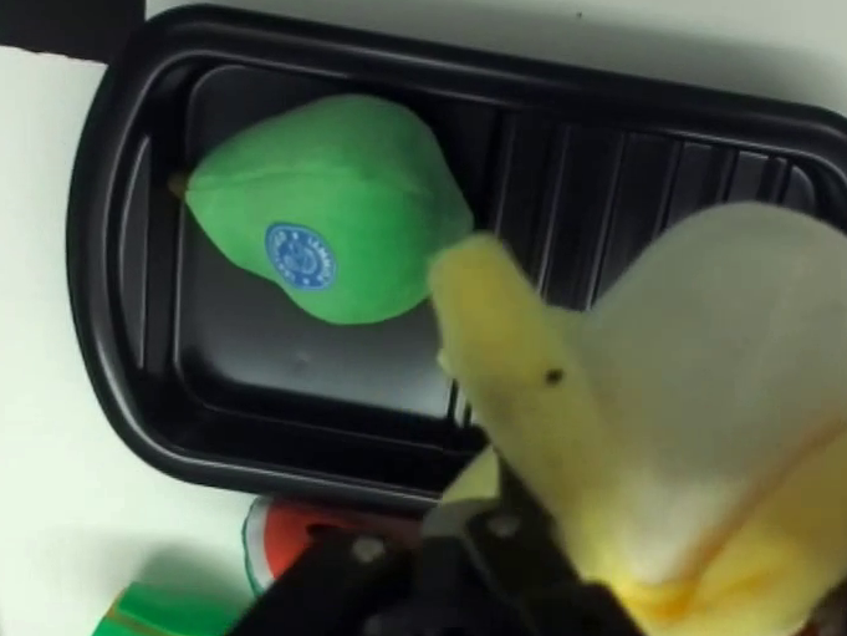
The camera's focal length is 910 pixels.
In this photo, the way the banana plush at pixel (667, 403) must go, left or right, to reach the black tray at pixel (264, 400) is left.
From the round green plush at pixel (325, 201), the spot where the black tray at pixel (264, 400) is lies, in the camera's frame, 3.7 centimetres left, 5.7 centimetres down and 8.6 centimetres forward.
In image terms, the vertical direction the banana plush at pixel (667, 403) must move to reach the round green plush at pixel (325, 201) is up.
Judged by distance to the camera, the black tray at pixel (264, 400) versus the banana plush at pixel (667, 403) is farther.
